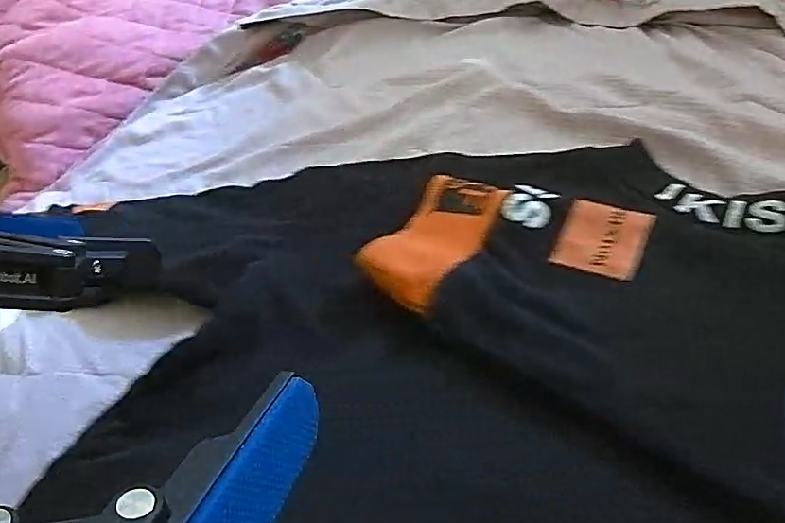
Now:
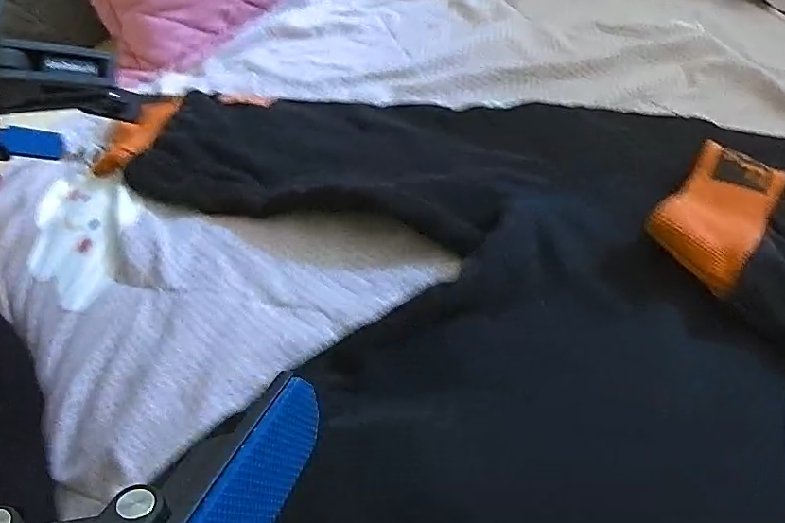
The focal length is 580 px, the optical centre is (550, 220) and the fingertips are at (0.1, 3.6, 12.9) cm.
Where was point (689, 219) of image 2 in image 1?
[389, 255]
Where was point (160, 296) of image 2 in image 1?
[24, 379]
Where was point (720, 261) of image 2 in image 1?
[417, 289]
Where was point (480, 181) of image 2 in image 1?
[238, 249]
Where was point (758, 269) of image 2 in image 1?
[452, 291]
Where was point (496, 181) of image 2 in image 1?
[250, 247]
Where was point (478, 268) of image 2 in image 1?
[215, 325]
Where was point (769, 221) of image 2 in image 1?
[483, 242]
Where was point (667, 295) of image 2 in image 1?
[380, 326]
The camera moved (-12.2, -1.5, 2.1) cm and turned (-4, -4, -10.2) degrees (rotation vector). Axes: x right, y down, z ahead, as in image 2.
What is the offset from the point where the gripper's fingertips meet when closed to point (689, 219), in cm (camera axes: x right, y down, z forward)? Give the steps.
In image 1: (389, 255)
Lens distortion: small
With the camera's turn undone = (389, 255) rotated by (4, 4, 10.2) degrees = (432, 189)
Parallax in x = 432 − 689 = -257 px
Pixels from centre = 432 − 550 = -118 px
Depth = (focal length × move right − pixels from centre × move ahead) ÷ parallax = (580 × (-12.2) − (-118) × 2.1) ÷ (-257) = (-7076 − (-247.8)) ÷ (-257) = -6828.2 ÷ (-257) = 26.6 cm
Right of the camera = (x − centre x) × depth ÷ focal length = (689 − 550) × 26.6 ÷ 580 = 6.4 cm
Down from the camera = (y − centre y) × depth ÷ focal length = (219 − 220) × 26.6 ÷ 580 = 0.0 cm
From the fingertips = (right, down, depth) − fingertips = (6.4, 0.0, 26.6) − (0.1, 3.6, 12.9) = (6.3, -3.6, 13.7) cm
If I closed now, would that point be between the fingertips? no
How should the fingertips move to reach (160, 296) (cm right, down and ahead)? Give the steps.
In image 1: (24, 379)
Lens distortion: too large to triangulate
Depth by eye ≈ 24.0 cm
Right of the camera ≈ -19.5 cm
Down from the camera ≈ 3.8 cm
From the fingertips = (right, down, depth) − fingertips = (-19.5, 3.8, 24.0) − (0.1, 3.6, 12.9) = (-19.6, 0.2, 11.1) cm
If I closed now, would that point be between the fingertips? no
